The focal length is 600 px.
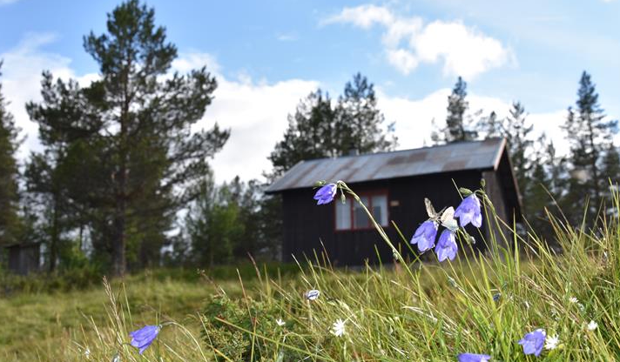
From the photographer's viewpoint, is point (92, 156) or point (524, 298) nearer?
point (524, 298)

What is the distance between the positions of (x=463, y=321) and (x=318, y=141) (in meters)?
35.9

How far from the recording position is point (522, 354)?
7.07ft

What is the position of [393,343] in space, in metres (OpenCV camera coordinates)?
(0.37, 0.71, 2.67)

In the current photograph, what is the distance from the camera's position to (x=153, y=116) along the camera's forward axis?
25475 millimetres

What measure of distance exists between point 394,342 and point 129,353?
56.5 inches

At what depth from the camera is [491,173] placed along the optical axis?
19.6 m

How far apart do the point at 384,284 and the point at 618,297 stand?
3.57ft

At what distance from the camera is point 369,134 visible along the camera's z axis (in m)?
39.4

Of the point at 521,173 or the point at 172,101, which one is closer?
the point at 172,101

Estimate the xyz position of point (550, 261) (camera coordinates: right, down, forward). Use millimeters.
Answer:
(1249, 417, 3152)

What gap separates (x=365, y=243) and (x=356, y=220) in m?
0.79

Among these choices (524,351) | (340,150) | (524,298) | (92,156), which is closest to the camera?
(524,351)

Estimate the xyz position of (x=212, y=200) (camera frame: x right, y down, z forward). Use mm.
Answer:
(-6739, 1344, 41371)

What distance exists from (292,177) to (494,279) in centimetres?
1644

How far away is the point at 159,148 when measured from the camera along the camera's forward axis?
83.7ft

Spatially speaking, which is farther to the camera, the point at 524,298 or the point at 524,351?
the point at 524,298

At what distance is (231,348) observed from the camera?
314cm

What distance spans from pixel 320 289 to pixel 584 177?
128ft

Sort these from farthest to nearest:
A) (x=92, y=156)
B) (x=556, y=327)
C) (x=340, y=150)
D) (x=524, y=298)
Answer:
1. (x=340, y=150)
2. (x=92, y=156)
3. (x=524, y=298)
4. (x=556, y=327)

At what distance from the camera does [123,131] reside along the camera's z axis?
25.3 metres

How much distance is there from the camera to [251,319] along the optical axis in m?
3.49

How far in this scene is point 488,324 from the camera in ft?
7.42
